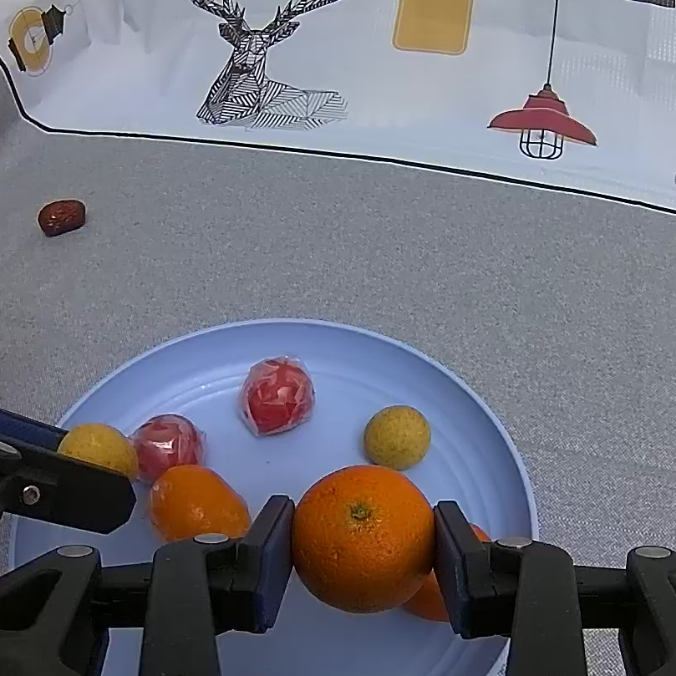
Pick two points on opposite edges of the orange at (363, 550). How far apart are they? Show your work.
True size: about 3.3 cm
Endpoints: (363, 465), (363, 612)
Apparent size = 612 - 465 = 147 px
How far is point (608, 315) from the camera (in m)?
0.32
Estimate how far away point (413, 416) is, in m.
0.25
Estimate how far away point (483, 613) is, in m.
0.10
